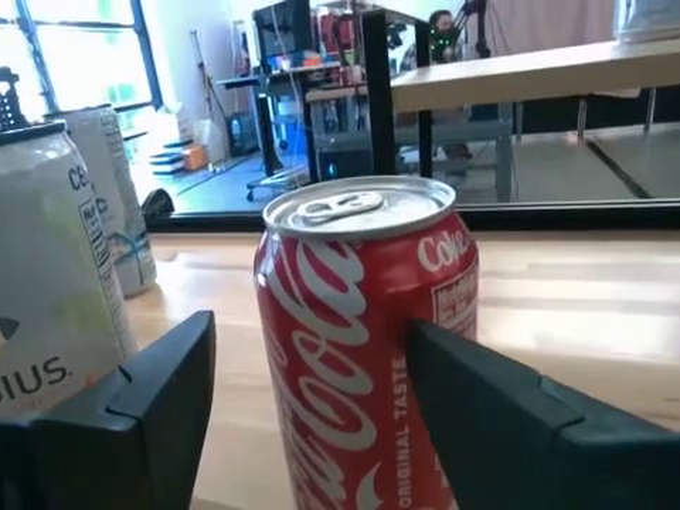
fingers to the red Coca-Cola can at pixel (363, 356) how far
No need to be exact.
Roughly 1 cm.
